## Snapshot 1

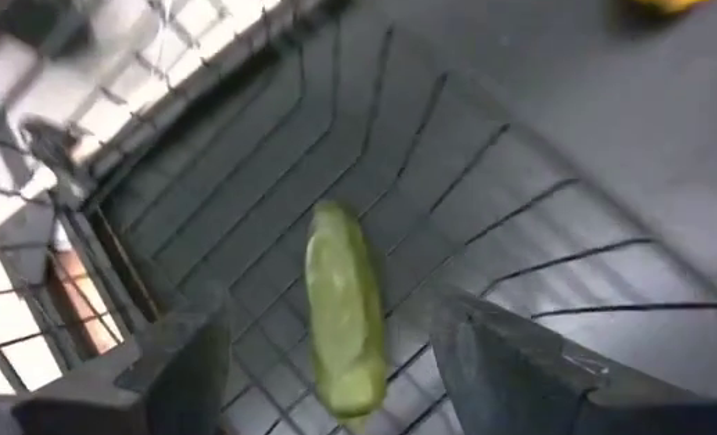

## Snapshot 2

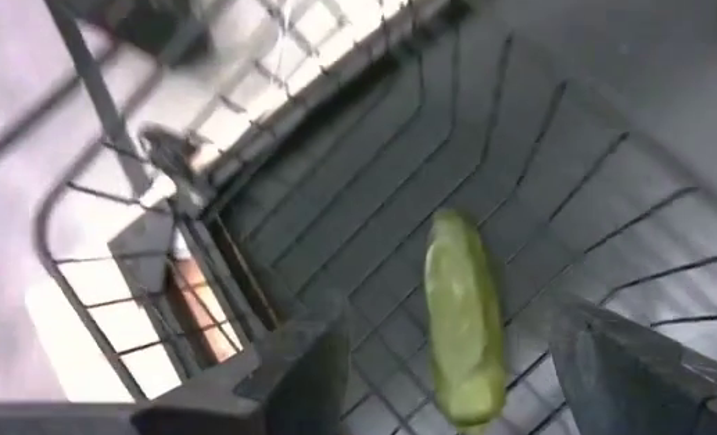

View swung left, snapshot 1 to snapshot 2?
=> Yes.
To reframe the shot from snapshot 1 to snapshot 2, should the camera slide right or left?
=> Left.
